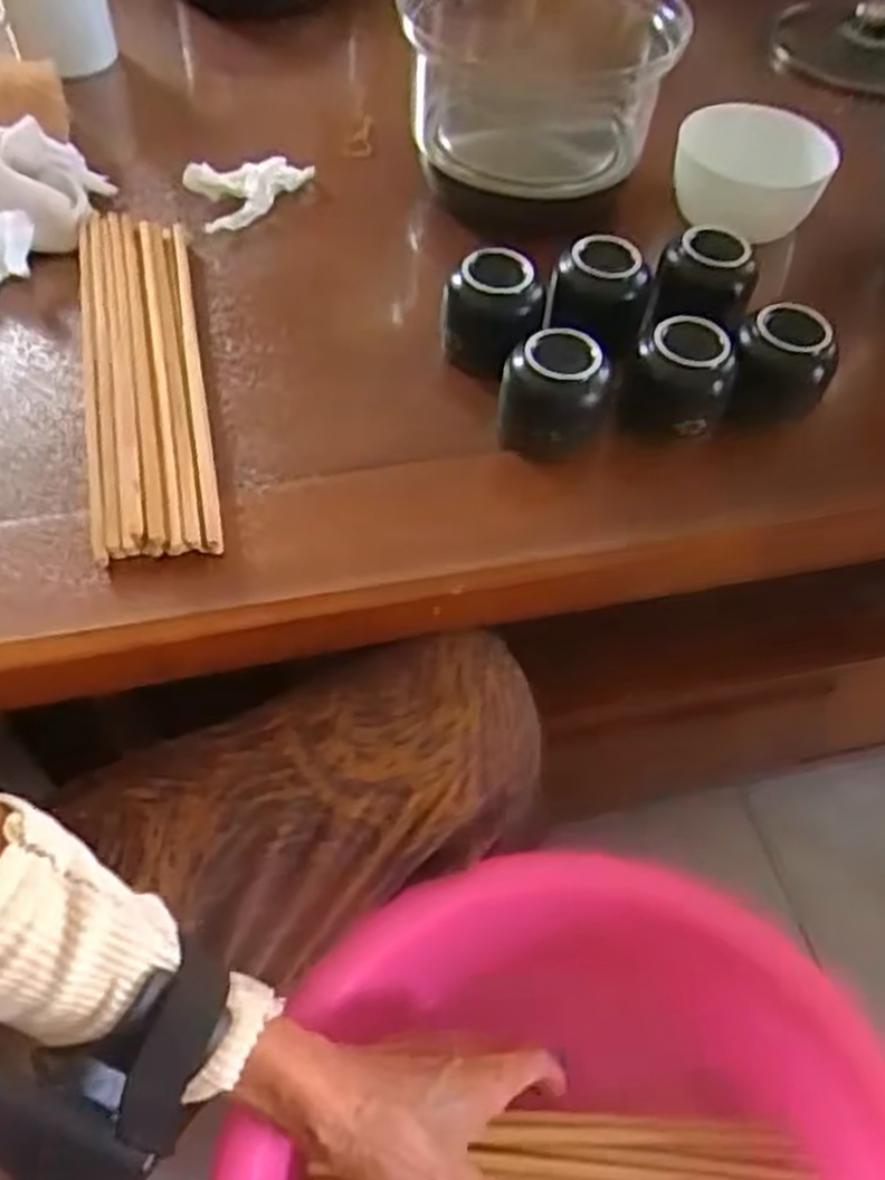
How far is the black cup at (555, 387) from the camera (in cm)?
43.0
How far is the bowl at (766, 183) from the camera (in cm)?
56.6
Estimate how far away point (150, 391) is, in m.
0.442
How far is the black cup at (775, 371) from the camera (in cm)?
45.1
